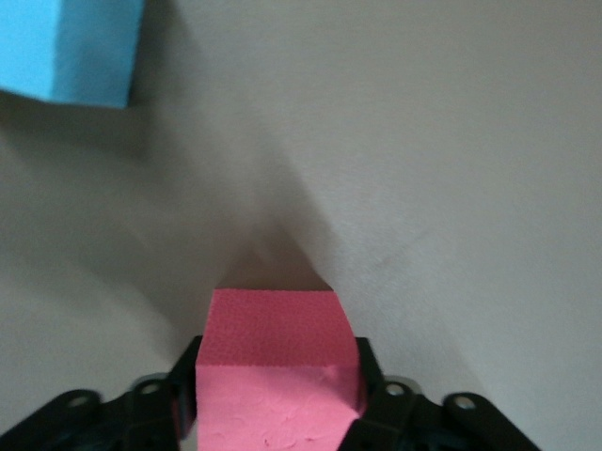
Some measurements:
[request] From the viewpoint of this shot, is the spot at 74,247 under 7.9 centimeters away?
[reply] no
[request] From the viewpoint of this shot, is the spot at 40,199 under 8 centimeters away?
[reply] no
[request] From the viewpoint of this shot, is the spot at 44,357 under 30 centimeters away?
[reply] yes
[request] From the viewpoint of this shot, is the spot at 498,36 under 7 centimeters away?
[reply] no
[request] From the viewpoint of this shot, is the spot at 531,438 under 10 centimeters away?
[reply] no
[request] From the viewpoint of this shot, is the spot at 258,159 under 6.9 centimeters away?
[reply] no
